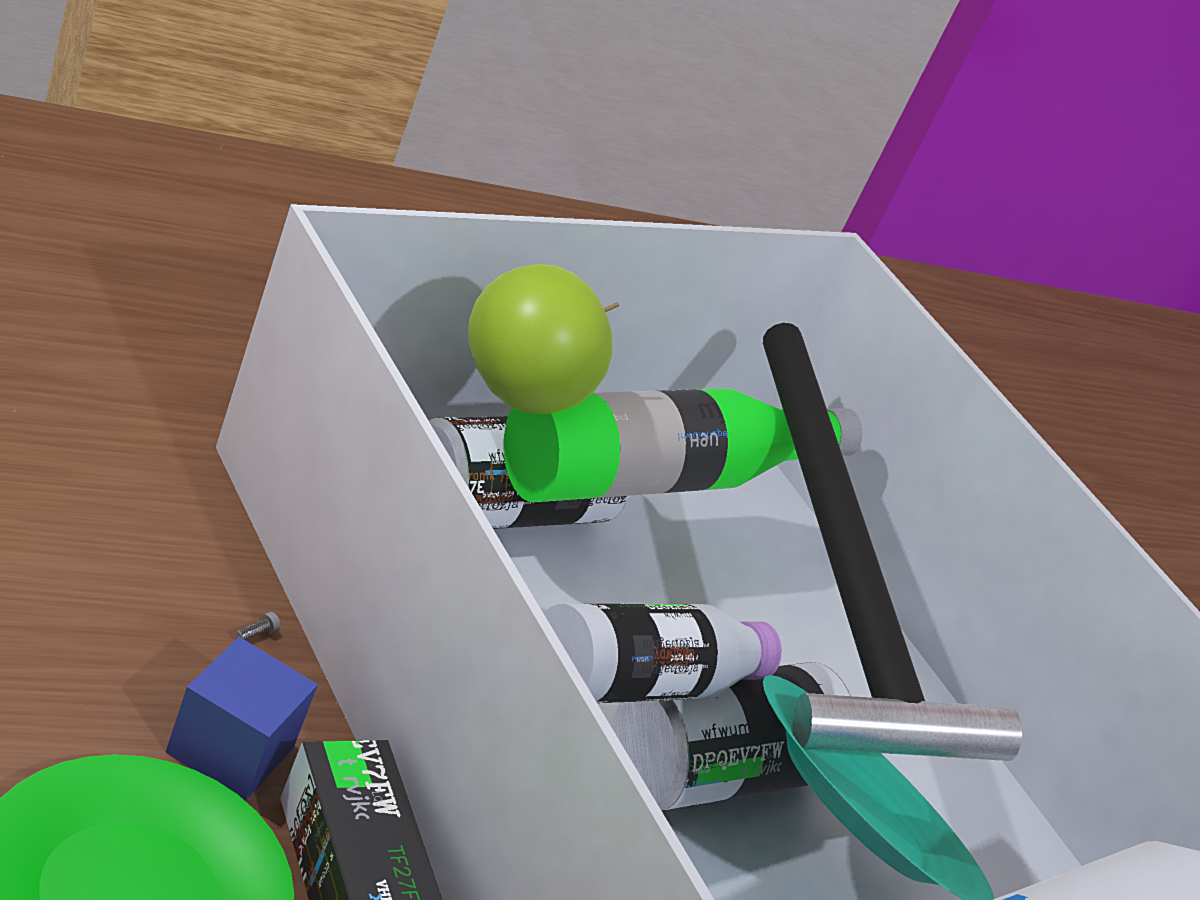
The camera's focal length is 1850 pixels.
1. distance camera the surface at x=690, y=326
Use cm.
118.8
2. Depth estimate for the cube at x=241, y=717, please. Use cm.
85.8
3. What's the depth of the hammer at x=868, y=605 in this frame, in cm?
96.4
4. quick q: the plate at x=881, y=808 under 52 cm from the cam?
Nope.
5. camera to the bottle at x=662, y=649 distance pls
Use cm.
89.3
